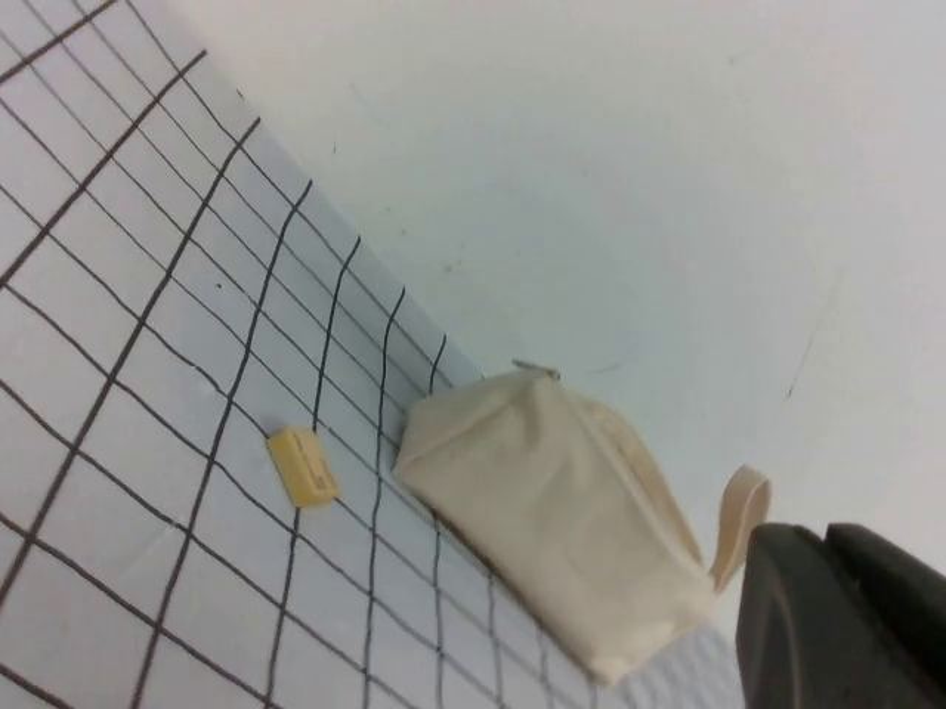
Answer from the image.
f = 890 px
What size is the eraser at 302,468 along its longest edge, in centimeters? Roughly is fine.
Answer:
close to 4 centimeters
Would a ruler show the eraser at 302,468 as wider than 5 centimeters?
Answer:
No
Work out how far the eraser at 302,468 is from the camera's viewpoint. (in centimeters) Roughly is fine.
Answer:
About 39 centimeters from the camera.
